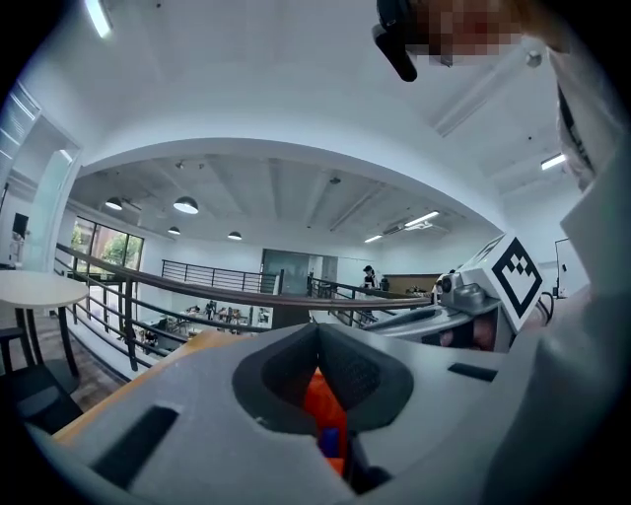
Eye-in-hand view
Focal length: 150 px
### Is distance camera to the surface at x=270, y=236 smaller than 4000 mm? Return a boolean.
false

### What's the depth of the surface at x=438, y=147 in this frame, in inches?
I'd estimate 62.1 in.

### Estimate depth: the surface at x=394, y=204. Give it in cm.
Roughly 425.3 cm from the viewpoint.

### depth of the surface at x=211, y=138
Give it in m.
It's about 0.937 m away.

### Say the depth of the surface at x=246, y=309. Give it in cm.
Maybe 644.0 cm.

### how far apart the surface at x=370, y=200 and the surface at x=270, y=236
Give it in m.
About 4.147 m, straight-line.

